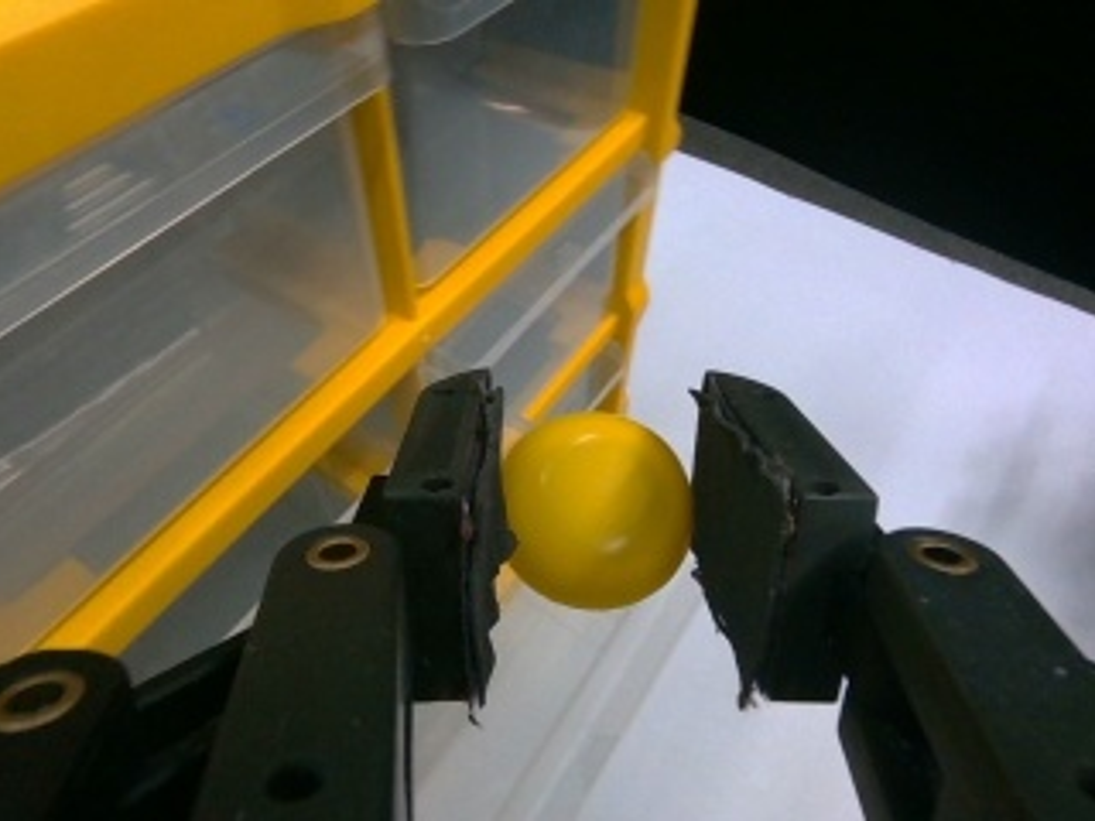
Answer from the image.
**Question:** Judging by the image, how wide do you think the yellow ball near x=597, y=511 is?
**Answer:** Looks like 23 millimetres.

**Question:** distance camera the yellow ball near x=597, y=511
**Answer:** Maybe 88 millimetres.

